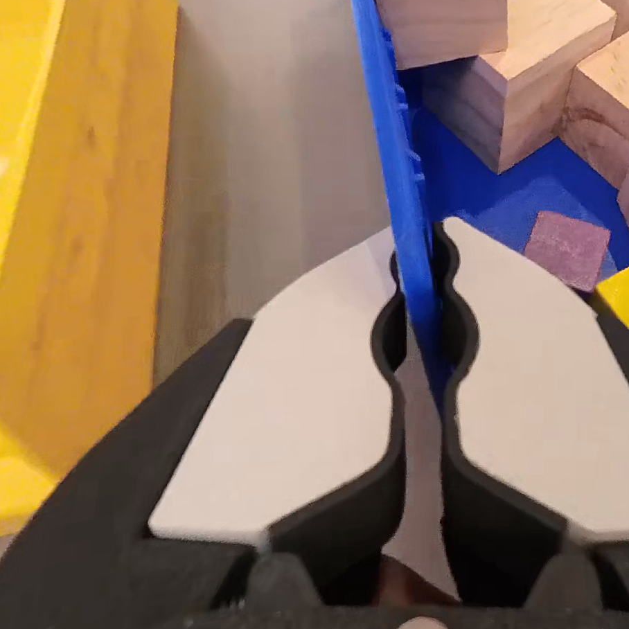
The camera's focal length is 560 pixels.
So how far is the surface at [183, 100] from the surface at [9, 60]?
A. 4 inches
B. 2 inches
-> A.
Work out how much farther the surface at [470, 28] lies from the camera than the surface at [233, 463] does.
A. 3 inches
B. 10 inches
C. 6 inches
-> A.
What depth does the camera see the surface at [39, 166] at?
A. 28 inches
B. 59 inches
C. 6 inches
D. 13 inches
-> C.
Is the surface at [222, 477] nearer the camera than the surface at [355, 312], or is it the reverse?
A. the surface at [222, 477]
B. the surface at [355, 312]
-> A.
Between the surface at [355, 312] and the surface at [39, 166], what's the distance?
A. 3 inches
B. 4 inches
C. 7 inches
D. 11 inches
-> B.
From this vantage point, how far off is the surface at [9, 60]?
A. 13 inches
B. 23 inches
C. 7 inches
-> A.
